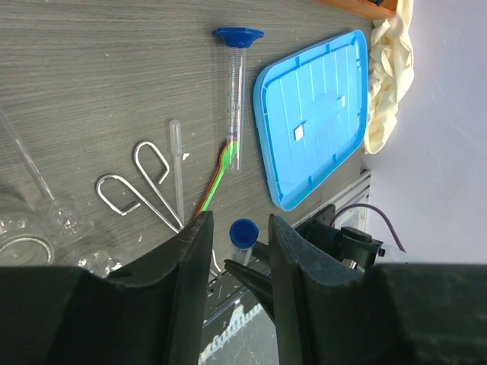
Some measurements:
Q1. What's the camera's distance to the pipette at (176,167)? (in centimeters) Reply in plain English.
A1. The depth of the pipette at (176,167) is 34.0 centimeters.

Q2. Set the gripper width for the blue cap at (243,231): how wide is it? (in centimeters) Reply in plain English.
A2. The real-world width of the blue cap at (243,231) is close to 1.3 centimeters.

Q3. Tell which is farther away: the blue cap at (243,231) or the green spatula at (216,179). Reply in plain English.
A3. For the blue cap at (243,231) versus the green spatula at (216,179), the deeper object is the green spatula.

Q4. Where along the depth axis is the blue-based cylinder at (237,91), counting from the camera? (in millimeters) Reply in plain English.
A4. The camera sees the blue-based cylinder at (237,91) at a depth of 389 millimeters.

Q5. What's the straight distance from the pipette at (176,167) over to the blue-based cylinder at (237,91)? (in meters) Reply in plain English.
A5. The blue-based cylinder at (237,91) lies at a distance from the pipette at (176,167) of about 0.131 meters.

